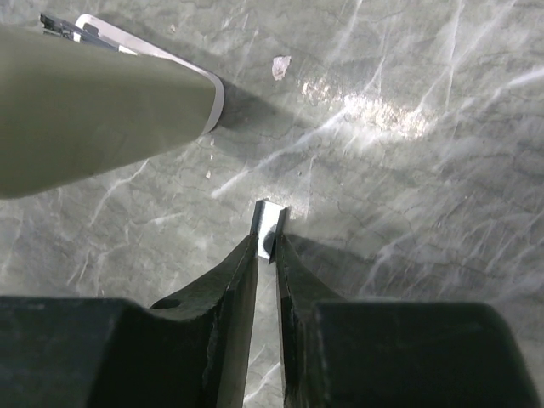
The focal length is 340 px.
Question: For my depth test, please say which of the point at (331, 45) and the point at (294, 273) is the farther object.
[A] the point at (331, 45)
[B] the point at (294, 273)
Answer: A

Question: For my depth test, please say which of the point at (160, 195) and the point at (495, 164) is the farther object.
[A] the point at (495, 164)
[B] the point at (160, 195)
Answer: B

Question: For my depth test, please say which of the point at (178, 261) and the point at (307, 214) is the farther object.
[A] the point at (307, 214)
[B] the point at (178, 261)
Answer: B

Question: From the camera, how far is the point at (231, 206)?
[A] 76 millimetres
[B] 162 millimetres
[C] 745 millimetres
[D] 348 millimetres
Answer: B

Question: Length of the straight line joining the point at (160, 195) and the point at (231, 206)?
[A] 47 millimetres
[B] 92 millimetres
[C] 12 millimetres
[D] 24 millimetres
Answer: A

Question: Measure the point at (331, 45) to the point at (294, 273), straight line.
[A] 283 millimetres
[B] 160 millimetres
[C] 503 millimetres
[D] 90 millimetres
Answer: D

